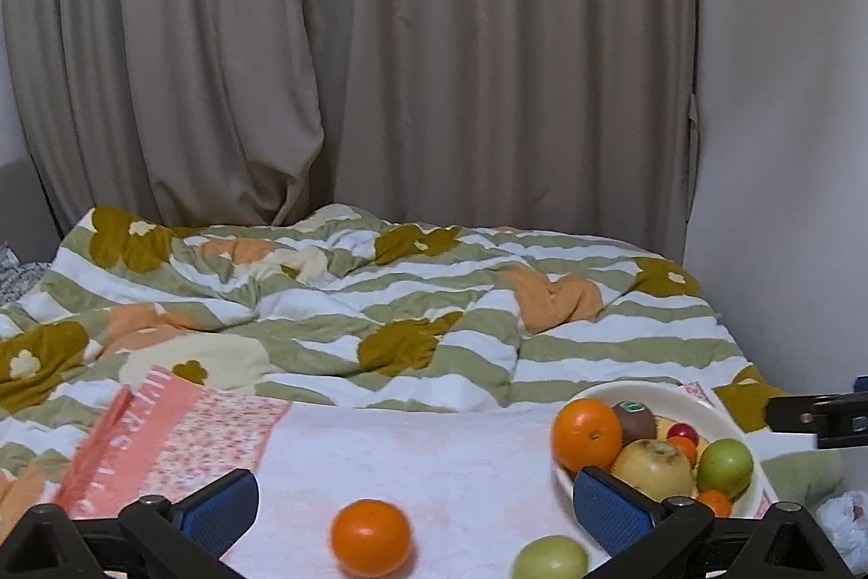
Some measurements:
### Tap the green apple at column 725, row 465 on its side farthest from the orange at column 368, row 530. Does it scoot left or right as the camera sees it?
left

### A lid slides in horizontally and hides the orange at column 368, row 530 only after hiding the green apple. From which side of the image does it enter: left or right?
right

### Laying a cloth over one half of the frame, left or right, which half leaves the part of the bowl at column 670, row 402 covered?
right

